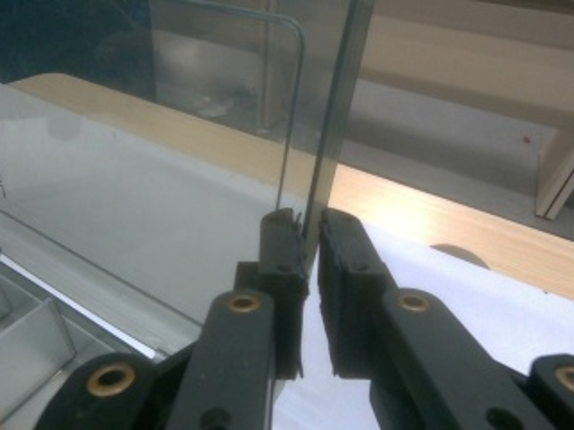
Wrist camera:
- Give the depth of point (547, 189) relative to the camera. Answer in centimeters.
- 146.7 cm.
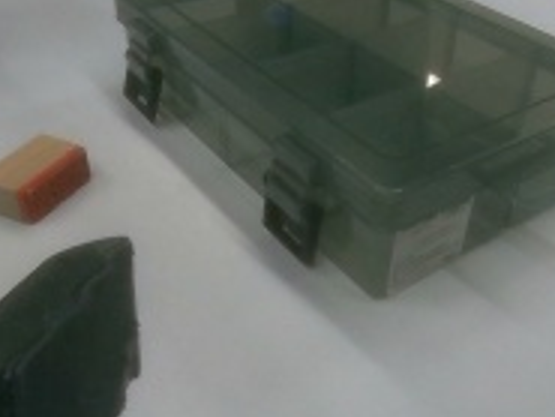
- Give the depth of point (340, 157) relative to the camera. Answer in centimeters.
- 20.1 cm.
